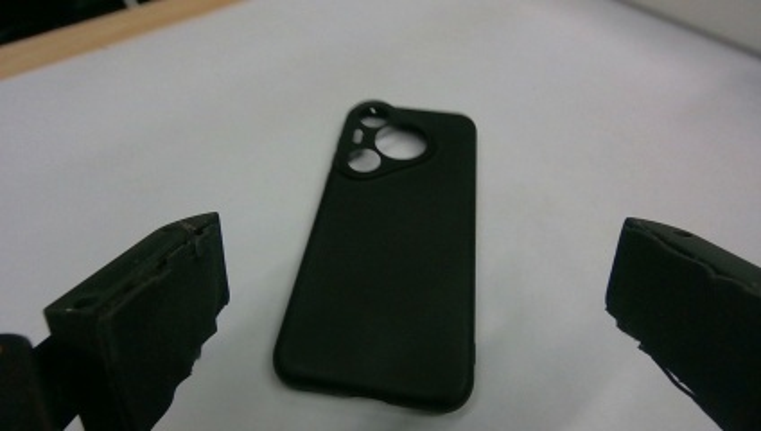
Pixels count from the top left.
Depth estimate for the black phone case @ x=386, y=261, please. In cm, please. The estimated depth of the black phone case @ x=386, y=261 from the camera is 17.3 centimetres.
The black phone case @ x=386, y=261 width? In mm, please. A gripper closing on the black phone case @ x=386, y=261 needs an opening of about 75 millimetres.
